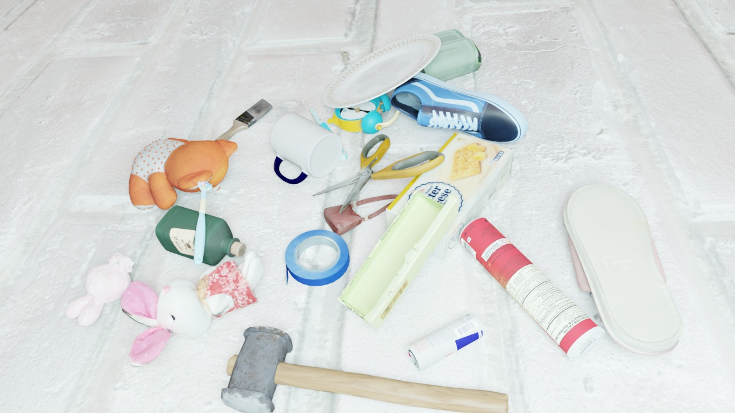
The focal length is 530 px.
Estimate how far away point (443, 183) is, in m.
0.769
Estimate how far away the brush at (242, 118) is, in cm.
100.7
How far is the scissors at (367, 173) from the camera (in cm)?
84.5
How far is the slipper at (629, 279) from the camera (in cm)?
68.3
